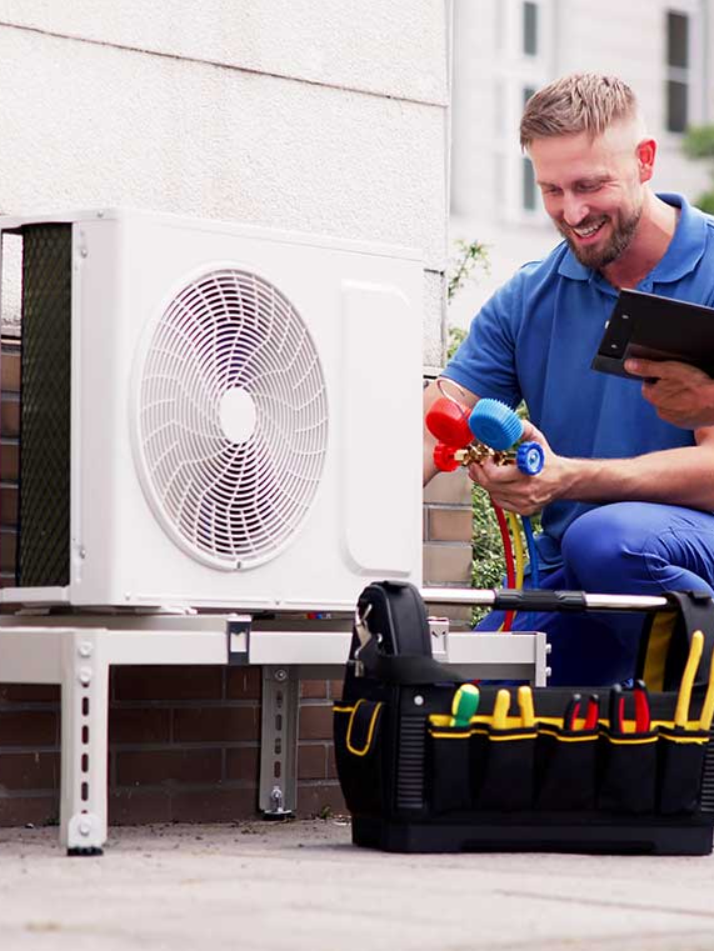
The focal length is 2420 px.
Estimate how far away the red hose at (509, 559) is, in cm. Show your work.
Endpoints: (506, 509), (508, 630)
True span ≈ 25.1 cm
Span in pixels = √((508 - 506)² + (630 - 509)²) = 121 px
Depth = focal length × true span / span in pixels = 2420 × 25.1 / 121 = 502.0 cm
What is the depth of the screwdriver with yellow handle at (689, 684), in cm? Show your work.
Endpoints: (699, 630), (680, 727)
True span ≈ 16.7 cm
Span in pixels = √((699 - 680)² + (727 - 630)²) = 99 px
Depth = focal length × true span / span in pixels = 2420 × 16.7 / 99 = 408.2 cm
